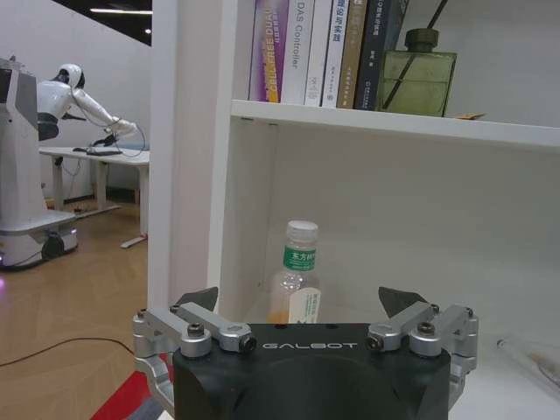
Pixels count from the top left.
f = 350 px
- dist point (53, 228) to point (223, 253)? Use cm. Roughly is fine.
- ~249 cm
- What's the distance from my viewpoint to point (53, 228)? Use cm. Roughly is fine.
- ~240 cm
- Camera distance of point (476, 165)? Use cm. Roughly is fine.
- ~57 cm
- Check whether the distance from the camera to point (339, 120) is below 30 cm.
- no
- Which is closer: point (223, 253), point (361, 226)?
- point (223, 253)
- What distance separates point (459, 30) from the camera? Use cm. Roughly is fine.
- ~53 cm
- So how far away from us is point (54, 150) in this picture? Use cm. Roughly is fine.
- ~286 cm
